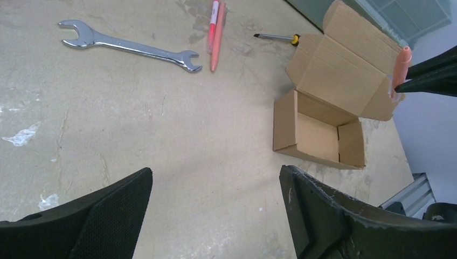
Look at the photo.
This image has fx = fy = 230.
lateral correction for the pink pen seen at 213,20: left
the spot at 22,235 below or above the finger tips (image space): below
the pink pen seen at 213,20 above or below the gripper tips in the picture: above
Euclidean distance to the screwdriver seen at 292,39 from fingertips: 41 cm
